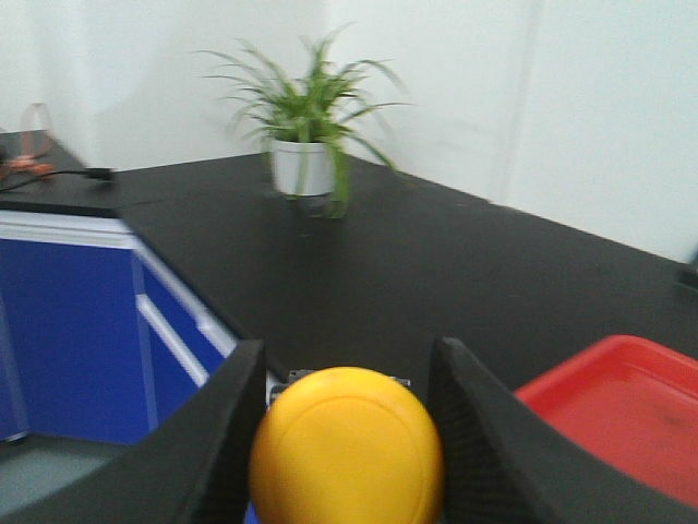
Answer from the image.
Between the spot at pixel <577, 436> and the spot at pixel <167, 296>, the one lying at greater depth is the spot at pixel <167, 296>.
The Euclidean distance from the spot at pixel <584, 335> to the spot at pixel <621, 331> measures 6 centimetres.
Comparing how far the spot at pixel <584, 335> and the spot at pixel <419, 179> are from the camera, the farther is the spot at pixel <419, 179>.
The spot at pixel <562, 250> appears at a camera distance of 103 centimetres.
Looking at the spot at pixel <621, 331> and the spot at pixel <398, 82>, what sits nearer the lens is the spot at pixel <621, 331>.
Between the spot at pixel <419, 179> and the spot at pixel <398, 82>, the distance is 27 centimetres.
